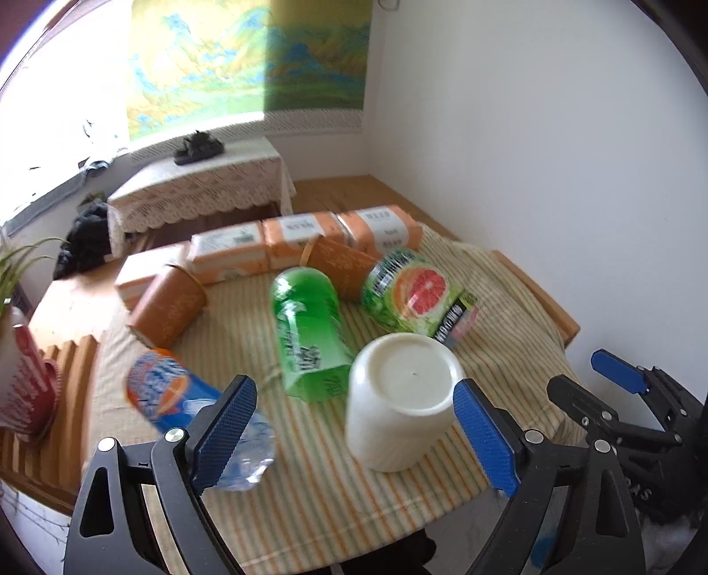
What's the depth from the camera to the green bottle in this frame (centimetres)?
20.6 centimetres
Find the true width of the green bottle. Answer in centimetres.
5.6 centimetres
